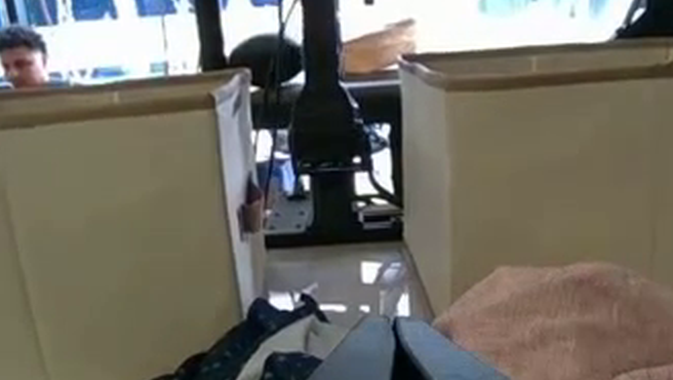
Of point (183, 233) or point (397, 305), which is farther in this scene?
point (397, 305)

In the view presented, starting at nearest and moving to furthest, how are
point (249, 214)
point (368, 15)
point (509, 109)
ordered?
1. point (509, 109)
2. point (249, 214)
3. point (368, 15)

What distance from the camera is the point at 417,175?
1.955 feet

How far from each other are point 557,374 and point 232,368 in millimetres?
191

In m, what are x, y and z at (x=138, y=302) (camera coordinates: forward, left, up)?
(0.453, 0.138, -0.079)

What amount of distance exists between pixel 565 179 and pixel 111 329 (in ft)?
1.072

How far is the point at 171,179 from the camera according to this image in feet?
1.409

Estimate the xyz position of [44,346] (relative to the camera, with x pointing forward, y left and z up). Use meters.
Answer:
(0.460, 0.209, -0.111)

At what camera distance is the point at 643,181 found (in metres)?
0.444

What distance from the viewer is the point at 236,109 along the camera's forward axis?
0.497 m

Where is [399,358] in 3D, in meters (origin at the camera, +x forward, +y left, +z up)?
(0.088, -0.008, -0.023)

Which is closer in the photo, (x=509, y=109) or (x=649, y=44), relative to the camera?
(x=509, y=109)

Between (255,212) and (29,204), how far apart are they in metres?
0.197

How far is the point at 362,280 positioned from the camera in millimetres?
650

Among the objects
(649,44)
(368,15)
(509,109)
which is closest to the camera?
(509,109)

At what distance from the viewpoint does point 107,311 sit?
0.455 metres

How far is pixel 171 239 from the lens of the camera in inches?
17.36

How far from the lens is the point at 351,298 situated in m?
0.612

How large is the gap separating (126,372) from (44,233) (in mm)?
117

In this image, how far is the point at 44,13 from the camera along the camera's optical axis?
3059 millimetres

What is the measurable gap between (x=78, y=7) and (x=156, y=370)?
2956 millimetres

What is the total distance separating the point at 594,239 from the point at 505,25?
282.3cm

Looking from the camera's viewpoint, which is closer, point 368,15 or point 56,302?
point 56,302
